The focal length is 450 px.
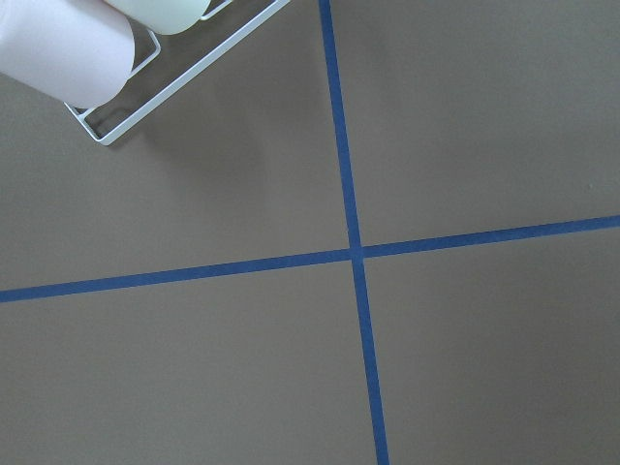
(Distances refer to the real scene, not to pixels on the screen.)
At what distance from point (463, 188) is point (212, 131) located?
21.7 cm

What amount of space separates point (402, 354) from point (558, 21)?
311mm

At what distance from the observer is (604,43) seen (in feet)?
1.249

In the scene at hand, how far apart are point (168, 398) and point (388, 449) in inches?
7.34

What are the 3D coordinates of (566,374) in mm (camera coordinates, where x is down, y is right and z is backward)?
(115, 210, -369)

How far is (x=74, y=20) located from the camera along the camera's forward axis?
258 mm

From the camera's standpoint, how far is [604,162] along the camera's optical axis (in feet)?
1.236

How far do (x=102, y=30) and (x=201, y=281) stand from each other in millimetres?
197

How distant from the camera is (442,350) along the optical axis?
372mm

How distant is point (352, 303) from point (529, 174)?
18.4 centimetres

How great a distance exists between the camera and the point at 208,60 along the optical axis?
0.382 metres

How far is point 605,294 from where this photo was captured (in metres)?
0.372

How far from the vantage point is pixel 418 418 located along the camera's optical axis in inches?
14.55

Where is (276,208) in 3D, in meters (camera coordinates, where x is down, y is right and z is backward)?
(-0.022, -0.029, -0.379)

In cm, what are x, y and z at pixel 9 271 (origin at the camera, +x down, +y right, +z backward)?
(3.1, -25.5, -38.0)

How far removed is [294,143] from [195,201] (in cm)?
9.7

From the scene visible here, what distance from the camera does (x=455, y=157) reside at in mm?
379

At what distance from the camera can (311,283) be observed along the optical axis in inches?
14.80
